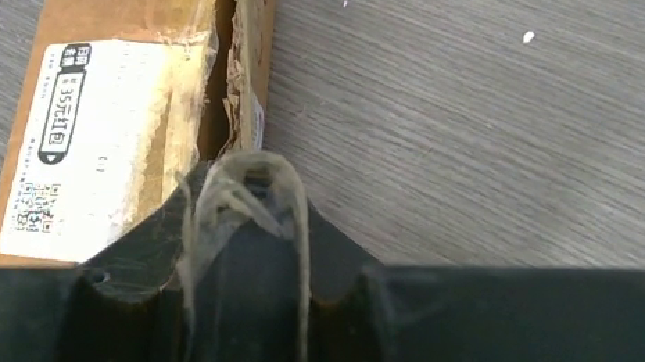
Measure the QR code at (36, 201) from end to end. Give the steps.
Real span ≈ 1.5 cm
Edges: (35, 231), (38, 186)
Span in pixels = √((38 - 35)² + (231 - 186)²) = 45 px
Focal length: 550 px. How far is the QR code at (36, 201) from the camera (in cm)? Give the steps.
Distance = focal length × real span / span in pixels = 550 × 1.5 / 45 = 18.3 cm
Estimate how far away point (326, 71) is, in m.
0.250
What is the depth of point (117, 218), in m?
0.173
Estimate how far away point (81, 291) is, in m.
0.039
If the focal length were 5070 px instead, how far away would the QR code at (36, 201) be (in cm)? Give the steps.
Distance = focal length × real span / span in pixels = 5070 × 1.5 / 45 = 169.0 cm
